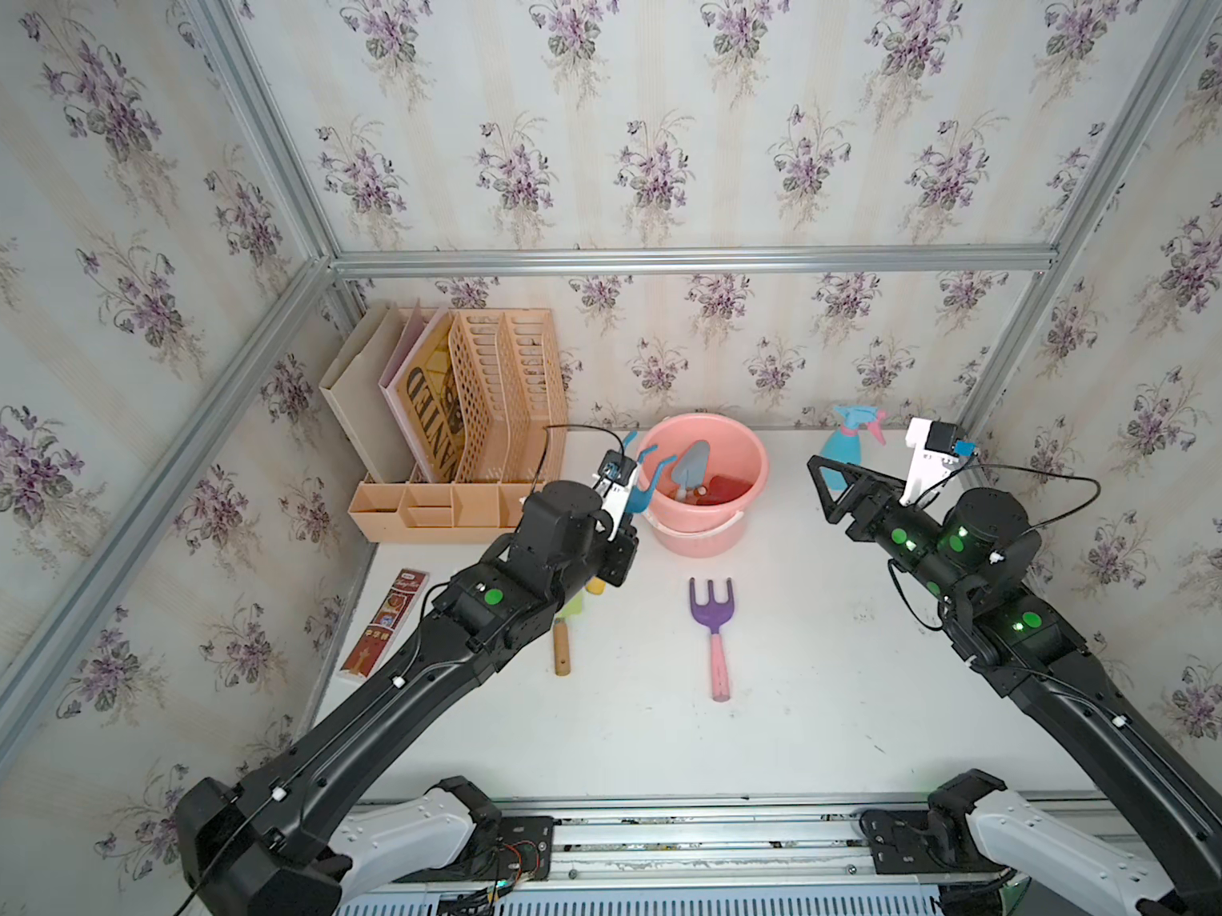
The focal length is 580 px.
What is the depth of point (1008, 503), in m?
0.509
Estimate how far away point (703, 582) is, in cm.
99.6
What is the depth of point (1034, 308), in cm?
103.5
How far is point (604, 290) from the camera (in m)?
1.045
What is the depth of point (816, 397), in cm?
121.6
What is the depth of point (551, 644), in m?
0.917
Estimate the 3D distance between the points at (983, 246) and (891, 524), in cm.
65.8
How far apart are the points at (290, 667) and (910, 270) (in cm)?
118.8
